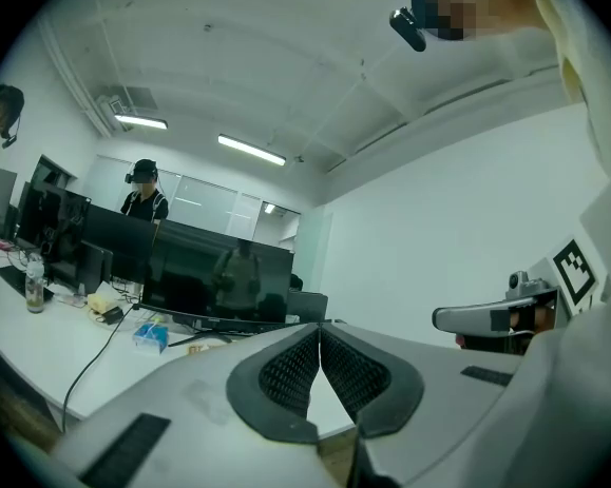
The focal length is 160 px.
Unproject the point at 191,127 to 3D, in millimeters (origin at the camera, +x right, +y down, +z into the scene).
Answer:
(-2353, -2385, 2440)

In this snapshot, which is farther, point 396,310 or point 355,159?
point 355,159

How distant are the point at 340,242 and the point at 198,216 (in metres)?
2.537

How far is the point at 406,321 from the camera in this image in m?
1.133

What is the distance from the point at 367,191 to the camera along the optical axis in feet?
7.020

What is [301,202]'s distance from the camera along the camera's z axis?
11.376 feet

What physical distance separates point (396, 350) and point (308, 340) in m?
0.053

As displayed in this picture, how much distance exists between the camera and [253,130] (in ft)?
8.847

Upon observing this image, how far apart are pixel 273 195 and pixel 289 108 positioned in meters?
1.679

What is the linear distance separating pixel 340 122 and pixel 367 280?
2607mm

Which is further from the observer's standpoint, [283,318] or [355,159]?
[355,159]

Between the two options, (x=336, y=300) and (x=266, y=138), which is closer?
(x=336, y=300)

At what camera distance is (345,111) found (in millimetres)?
2057

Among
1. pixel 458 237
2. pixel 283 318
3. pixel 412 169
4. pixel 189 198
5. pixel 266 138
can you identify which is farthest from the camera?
pixel 266 138

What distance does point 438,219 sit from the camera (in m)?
1.144

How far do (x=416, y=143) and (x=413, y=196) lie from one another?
0.868 metres

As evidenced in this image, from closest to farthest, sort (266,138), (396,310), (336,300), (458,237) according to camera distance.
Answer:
(458,237)
(396,310)
(336,300)
(266,138)

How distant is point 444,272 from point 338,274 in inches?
53.06

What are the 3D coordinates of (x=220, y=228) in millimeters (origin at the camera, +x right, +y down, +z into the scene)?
(-1587, -295, 2769)

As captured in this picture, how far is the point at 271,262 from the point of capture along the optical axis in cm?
71.7

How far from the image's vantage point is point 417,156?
1550 millimetres

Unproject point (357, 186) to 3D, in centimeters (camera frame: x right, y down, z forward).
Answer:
(86.2, -98.2, 250.2)

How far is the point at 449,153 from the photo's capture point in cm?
112.9
